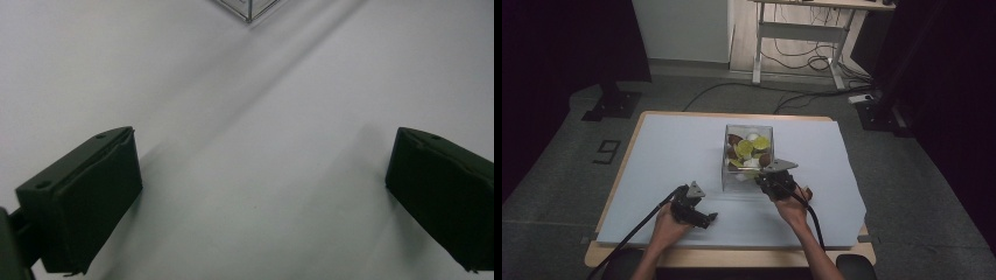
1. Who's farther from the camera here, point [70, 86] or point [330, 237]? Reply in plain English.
I'd go with point [70, 86].
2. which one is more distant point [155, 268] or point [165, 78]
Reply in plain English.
Farther: point [165, 78]
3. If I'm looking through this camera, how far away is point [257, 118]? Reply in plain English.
That's 10.7 cm.
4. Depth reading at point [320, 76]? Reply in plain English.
That's 11.6 cm.
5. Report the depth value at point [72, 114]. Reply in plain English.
10.7 cm from the camera.
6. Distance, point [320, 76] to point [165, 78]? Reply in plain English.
approx 7.1 cm
